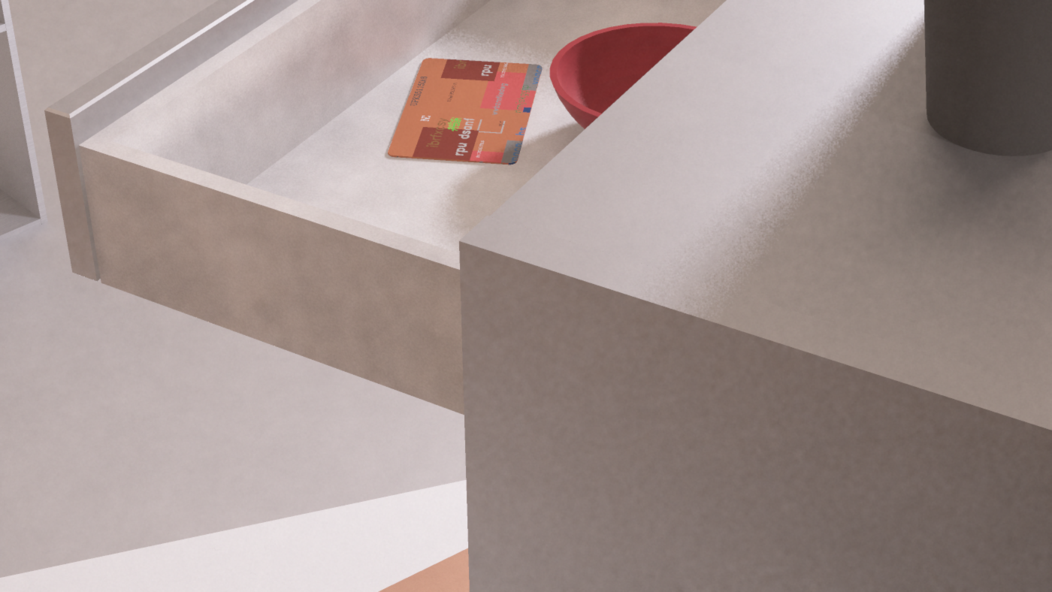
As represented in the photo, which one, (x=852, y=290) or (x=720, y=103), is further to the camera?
(x=720, y=103)

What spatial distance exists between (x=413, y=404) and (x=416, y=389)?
1.749 meters

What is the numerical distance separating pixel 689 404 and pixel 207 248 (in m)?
0.204

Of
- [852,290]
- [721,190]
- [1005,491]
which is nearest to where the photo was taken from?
[1005,491]

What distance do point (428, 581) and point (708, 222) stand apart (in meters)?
0.590

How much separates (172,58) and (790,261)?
271 mm

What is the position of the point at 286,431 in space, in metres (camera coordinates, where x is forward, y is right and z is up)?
(2.345, -0.299, -0.169)

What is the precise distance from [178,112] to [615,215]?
0.209 meters

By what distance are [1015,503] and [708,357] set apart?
3.67 inches

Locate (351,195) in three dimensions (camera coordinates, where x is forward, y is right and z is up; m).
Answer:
(0.749, -0.070, 0.040)

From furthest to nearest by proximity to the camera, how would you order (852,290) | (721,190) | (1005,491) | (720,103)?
1. (720,103)
2. (721,190)
3. (852,290)
4. (1005,491)

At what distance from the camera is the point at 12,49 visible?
101.41 inches

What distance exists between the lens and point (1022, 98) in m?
0.586

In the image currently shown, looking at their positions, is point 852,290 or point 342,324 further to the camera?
point 342,324

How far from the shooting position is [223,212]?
0.650 meters

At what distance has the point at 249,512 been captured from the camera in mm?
2221

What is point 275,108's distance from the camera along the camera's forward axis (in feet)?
2.490

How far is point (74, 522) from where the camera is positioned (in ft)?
7.244

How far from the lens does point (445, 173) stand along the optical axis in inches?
30.04

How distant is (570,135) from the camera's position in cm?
78.7

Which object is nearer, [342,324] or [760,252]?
[760,252]

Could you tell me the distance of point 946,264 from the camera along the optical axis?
21.68 inches

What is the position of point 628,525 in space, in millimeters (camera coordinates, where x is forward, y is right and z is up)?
(587, 32, -72)
